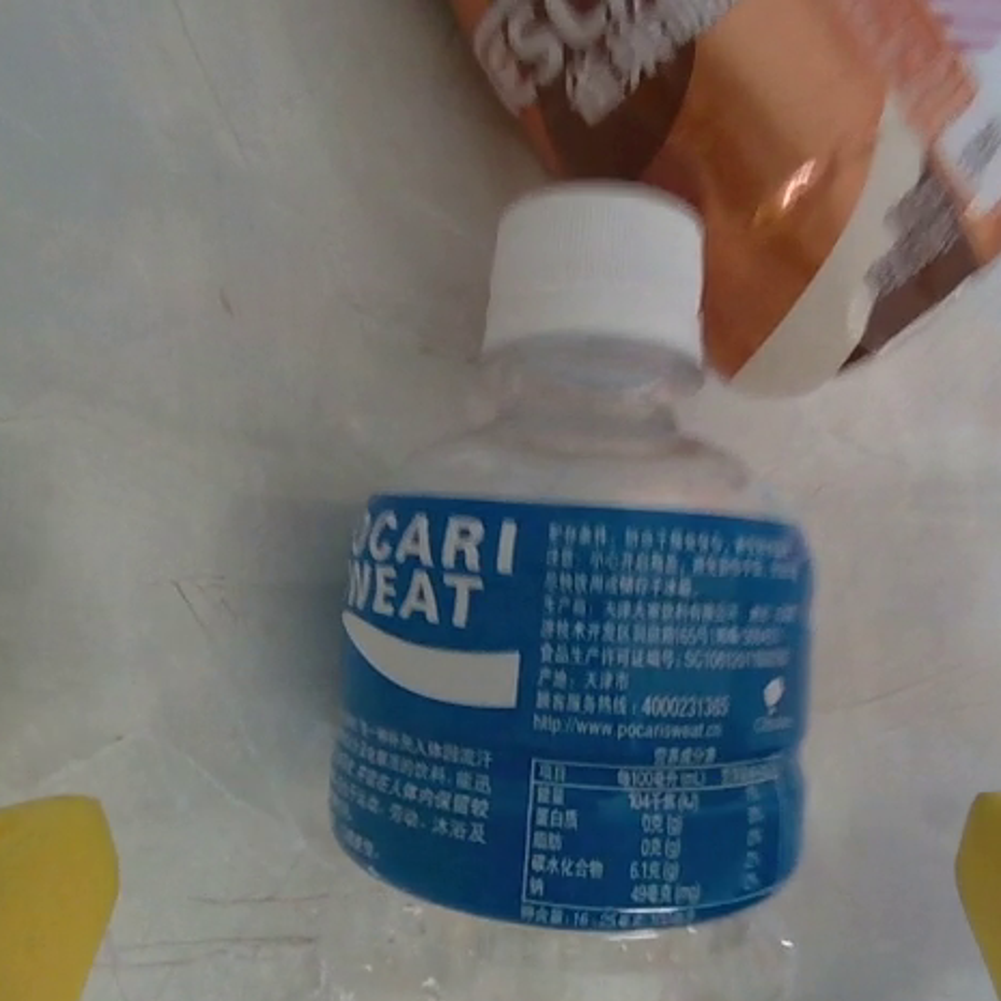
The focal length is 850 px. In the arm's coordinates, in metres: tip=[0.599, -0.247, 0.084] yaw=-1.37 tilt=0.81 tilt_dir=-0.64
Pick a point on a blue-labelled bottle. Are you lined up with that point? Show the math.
Blue-labelled bottle: pixel (567, 786)
Where the gripper would land, going straight down: (535, 839)
Error right in the image ≈ 0.000 m
Error up in the image ≈ 0.007 m
Image right, in the arm's axes = (cos(yaw), sin(yaw)) = (cos(-1.37), sin(-1.37)) = (0.199, -0.980)
Image up, in the arm's axes = (-sin(yaw), cos(yaw)) = (0.980, 0.199)
Move = error right × image right + error up × image up = 0.000 × (0.199, -0.980) + 0.007 × (0.980, 0.199) = (0.007, 0.001) m
New position = tip + move = (0.599, -0.247) + (0.007, 0.001) = (0.606, -0.246) m
Length of the move = √(0.007² + 0.001²) = 0.007 m
Lined up (within 0.02 m)? 0.007 < 0.02, so yes
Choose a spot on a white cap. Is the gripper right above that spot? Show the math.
White cap: pixel (610, 231)
Where the gripper would land, going straight down: (535, 839)
Error right in the image ≈ 0.011 m
Error up in the image ≈ 0.071 m
Image right, in the arm's axes = (cos(yaw), sin(yaw)) = (cos(-1.37), sin(-1.37)) = (0.199, -0.980)
Image up, in the arm's axes = (-sin(yaw), cos(yaw)) = (0.980, 0.199)
Move = error right × image right + error up × image up = 0.011 × (0.199, -0.980) + 0.071 × (0.980, 0.199) = (0.072, 0.003) m
New position = tip + move = (0.599, -0.247) + (0.072, 0.003) = (0.671, -0.244) m
Length of the move = √(0.072² + 0.003²) = 0.072 m
Lined up (within 0.02 m)? 0.072 ≥ 0.02, so no
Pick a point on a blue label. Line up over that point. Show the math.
Blue label: pixel (575, 687)
Where the gripper would land, going straight down: (535, 839)
Error right in the image ≈ 0.000 m
Error up in the image ≈ 0.017 m
Image right, in the arm's axes = (cos(yaw), sin(yaw)) = (cos(-1.37), sin(-1.37)) = (0.199, -0.980)
Image up, in the arm's axes = (-sin(yaw), cos(yaw)) = (0.980, 0.199)
Move = error right × image right + error up × image up = 0.000 × (0.199, -0.980) + 0.017 × (0.980, 0.199) = (0.017, 0.003) m
New position = tip + move = (0.599, -0.247) + (0.017, 0.003) = (0.616, -0.244) m
Length of the move = √(0.017² + 0.003²) = 0.017 m
Lined up to begin with (within 0.02 m)? 0.017 < 0.02, so yes
